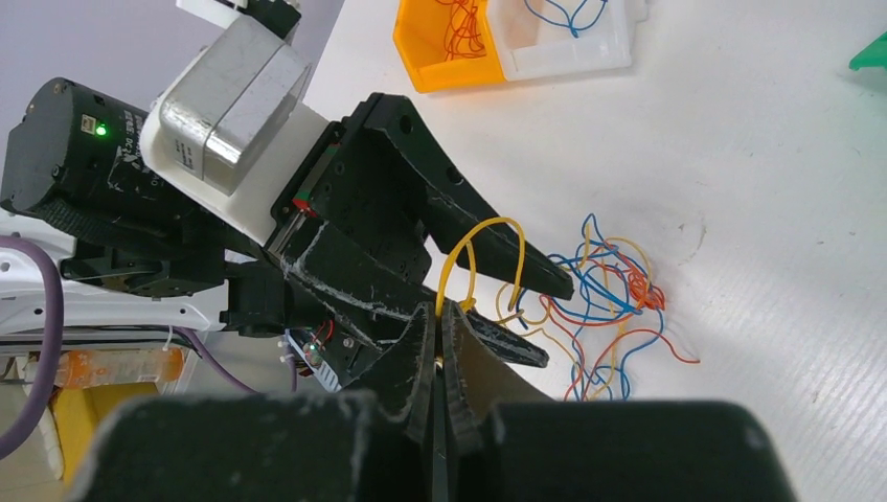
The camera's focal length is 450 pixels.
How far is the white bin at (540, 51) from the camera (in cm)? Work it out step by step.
Actual span ≈ 12.2 cm
Edge pixels: (494, 40), (632, 40)
Apparent span = 632 − 494 = 138 px
Depth = focal length × actual span ÷ apparent span = 450 × 12.2 ÷ 138 = 39.8 cm
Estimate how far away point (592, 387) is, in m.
0.382
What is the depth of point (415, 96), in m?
0.562
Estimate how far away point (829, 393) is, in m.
0.290
